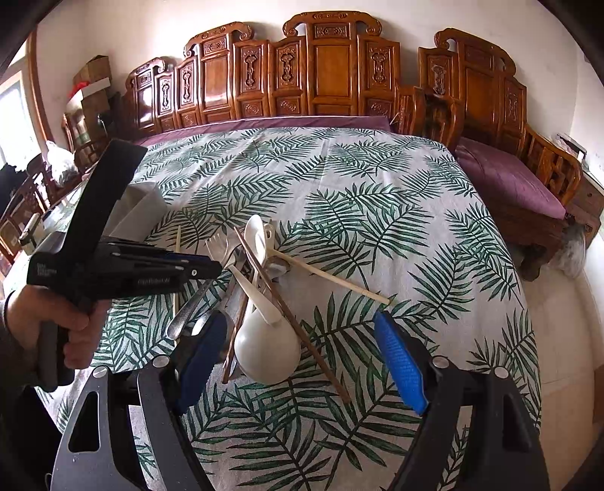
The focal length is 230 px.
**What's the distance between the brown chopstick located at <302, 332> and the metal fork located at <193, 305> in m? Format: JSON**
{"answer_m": 0.112}

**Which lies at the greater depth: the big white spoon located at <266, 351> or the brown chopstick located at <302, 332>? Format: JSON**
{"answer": "brown chopstick"}

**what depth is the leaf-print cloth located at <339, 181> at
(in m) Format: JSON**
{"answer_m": 0.360}

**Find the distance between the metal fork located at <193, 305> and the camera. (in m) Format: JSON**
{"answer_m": 0.212}

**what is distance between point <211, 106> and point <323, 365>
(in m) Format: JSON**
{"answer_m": 1.526}

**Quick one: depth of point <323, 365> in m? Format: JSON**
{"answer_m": 0.174}

